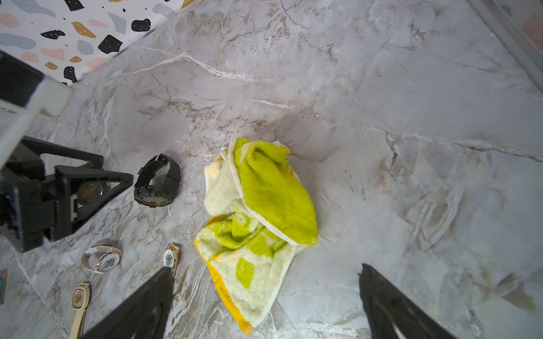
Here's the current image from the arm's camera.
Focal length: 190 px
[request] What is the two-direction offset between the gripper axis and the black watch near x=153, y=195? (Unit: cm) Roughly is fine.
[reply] 17 left; 8 down
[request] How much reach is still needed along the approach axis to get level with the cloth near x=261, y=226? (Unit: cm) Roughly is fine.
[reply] 12
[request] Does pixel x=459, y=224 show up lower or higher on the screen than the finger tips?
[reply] higher
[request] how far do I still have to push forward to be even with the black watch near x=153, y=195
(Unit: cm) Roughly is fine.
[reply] 18
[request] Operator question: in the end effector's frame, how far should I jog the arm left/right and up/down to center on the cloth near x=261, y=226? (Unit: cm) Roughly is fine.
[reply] 1 left; 8 down
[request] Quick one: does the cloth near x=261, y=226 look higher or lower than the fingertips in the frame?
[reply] higher
